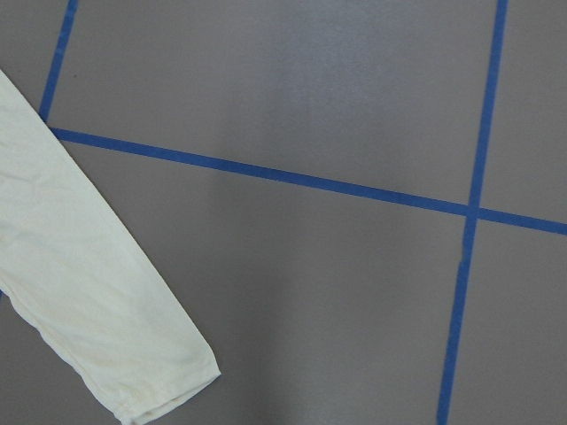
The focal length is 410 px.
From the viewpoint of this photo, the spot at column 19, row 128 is 37.8 centimetres away.
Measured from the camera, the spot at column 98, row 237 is 36.7 centimetres away.
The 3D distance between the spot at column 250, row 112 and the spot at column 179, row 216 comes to 11.5 centimetres.
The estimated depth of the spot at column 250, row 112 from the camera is 37.7 centimetres.
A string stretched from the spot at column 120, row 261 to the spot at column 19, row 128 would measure 15.8 centimetres.
